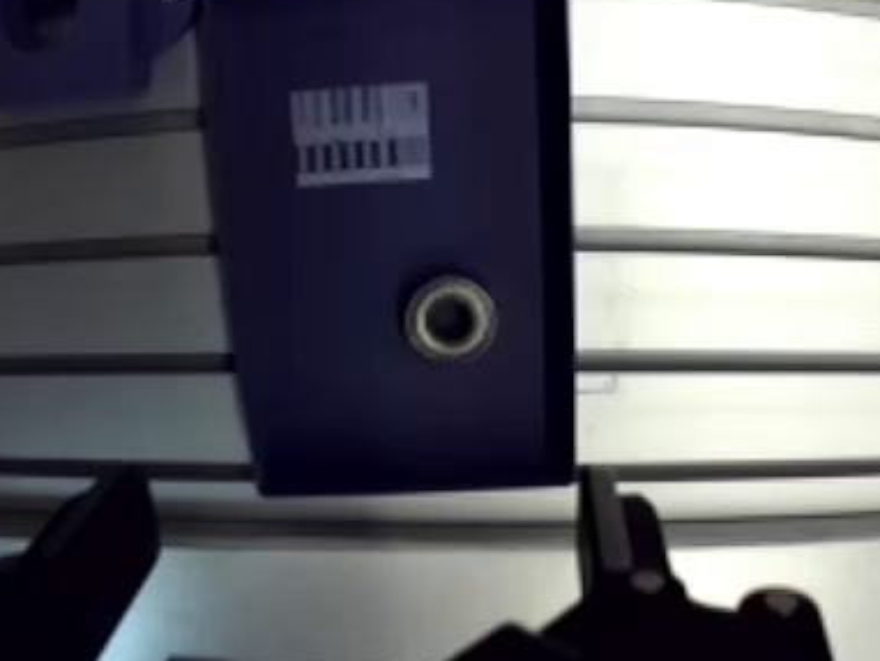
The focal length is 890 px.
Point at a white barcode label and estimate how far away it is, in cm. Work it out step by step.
Position in the image: (362, 120)
Opposite edges: (294, 138), (430, 130)
Size in the image = √((430 - 294)² + (138 - 130)²) = 136 px
Actual size ≈ 5.1 cm
Distance = focal length · actual size / size in the image = 890 · 5.1 / 136 = 33.4 cm
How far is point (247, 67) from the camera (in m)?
0.299
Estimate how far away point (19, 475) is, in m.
0.364
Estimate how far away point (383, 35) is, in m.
0.299
